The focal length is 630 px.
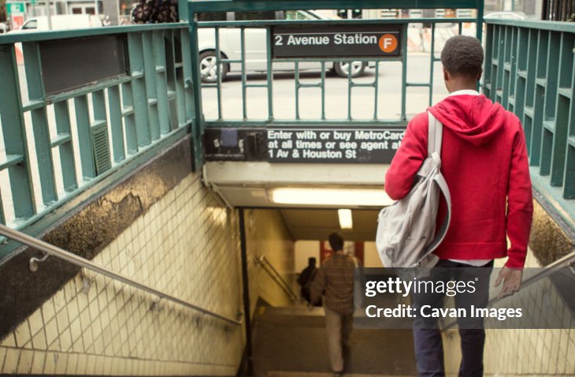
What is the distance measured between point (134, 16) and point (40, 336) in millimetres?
3613

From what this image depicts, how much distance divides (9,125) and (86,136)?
0.72m

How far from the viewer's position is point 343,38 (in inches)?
213

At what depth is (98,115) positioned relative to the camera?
4030 millimetres

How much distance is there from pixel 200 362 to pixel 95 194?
3.47 m

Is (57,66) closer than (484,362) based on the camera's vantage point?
Yes

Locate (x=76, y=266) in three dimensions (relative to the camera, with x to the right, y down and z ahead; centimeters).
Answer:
(-119, 44, 352)

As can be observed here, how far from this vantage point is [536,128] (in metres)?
4.36

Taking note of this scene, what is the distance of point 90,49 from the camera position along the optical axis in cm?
384

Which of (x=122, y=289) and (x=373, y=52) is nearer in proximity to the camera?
(x=122, y=289)

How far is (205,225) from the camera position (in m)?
6.86

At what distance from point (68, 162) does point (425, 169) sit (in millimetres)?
2033

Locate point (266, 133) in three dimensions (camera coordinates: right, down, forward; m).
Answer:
(-0.20, -0.52, 5.99)

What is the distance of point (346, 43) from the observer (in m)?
5.41

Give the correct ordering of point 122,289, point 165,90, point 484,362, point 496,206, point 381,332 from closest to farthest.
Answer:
point 496,206
point 122,289
point 165,90
point 484,362
point 381,332

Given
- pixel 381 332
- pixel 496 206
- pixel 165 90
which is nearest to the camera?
pixel 496 206

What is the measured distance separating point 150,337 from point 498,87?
3571mm

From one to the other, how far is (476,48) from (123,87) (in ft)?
8.80

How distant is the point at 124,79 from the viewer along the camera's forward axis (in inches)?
170

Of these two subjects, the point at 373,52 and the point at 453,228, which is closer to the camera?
the point at 453,228

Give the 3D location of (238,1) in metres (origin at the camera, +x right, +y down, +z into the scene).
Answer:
(-0.41, -1.57, 5.35)

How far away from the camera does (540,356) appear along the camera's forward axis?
4014 millimetres

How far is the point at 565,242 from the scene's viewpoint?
3319mm
